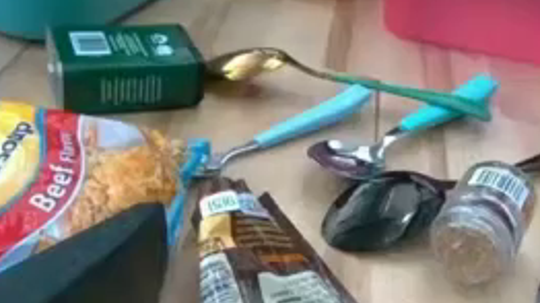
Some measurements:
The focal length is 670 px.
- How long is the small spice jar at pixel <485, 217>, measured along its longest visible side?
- 6.3 cm.
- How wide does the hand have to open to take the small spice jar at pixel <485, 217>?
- 3.8 cm.
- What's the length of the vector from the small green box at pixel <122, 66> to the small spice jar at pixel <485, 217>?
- 21.0 cm.
